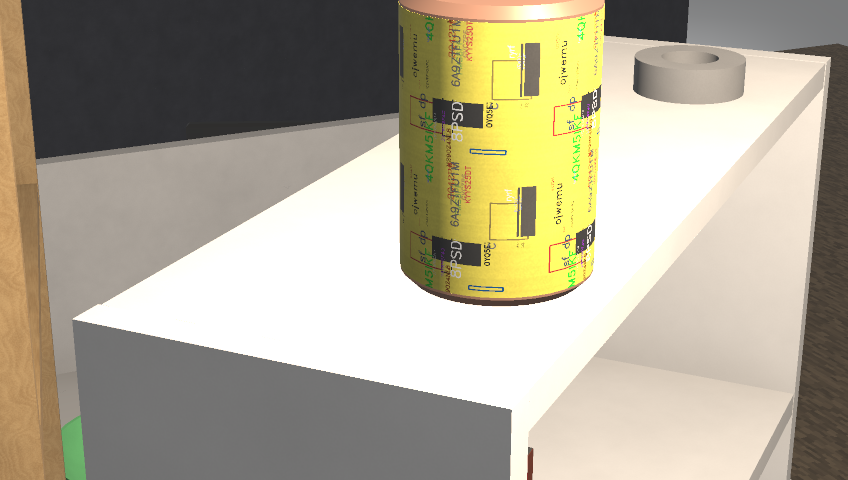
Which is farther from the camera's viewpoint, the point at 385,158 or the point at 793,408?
the point at 793,408

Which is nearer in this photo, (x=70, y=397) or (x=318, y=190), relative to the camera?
(x=318, y=190)

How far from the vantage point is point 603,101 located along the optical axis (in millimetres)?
811

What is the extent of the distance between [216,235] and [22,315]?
0.89 meters

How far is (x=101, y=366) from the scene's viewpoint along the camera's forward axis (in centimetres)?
52.7

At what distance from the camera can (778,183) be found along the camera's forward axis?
93.3cm

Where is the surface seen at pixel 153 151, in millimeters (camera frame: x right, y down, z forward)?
(-278, -91, 1522)

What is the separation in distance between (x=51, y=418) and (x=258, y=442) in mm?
736

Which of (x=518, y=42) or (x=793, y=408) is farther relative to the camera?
(x=793, y=408)

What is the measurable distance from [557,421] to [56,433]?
469mm

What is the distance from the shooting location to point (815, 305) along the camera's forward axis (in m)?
3.94

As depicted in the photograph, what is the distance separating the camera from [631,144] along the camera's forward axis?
73.3 cm

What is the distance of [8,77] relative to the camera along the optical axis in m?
1.10

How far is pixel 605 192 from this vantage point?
0.66 metres

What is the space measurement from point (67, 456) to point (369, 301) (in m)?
0.84

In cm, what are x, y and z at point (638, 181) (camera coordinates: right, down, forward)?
(9.8, -2.7, 67.7)

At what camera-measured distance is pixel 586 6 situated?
512 mm
